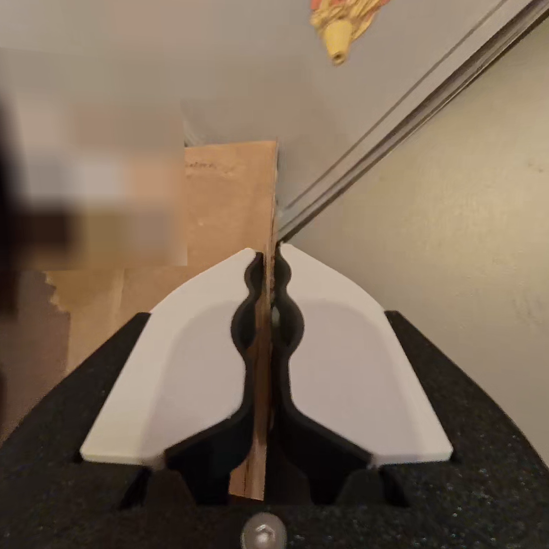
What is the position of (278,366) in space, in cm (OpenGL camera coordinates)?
(0.1, -3.6, -14.6)

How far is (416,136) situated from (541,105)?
4.0 centimetres

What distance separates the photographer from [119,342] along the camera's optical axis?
0.086 metres

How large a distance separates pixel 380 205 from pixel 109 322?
0.128 metres

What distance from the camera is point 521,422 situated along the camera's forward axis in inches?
5.13

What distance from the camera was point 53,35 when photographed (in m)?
0.191

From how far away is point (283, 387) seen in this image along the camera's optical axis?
0.075m

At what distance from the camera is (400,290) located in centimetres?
14.3

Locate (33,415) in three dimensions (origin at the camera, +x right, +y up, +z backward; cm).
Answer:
(-4.5, -2.6, -6.9)

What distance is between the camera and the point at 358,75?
0.143m

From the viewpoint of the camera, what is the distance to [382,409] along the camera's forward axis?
2.81 inches

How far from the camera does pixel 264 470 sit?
0.459 feet
